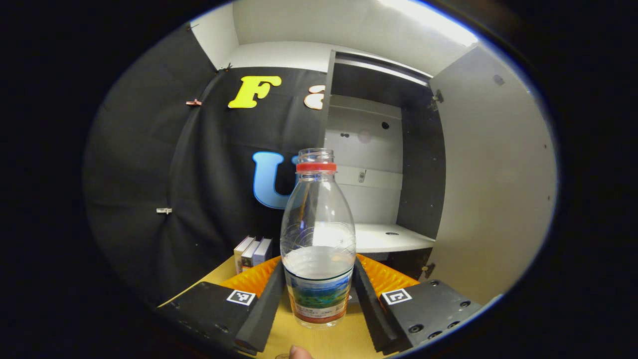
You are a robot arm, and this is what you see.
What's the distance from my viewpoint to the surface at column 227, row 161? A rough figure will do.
Its depth is about 71 cm.
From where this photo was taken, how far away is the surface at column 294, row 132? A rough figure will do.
Maybe 77 cm.
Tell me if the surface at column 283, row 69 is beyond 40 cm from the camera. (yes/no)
yes
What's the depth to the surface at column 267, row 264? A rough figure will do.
Approximately 12 cm.
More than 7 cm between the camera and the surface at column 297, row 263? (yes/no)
yes
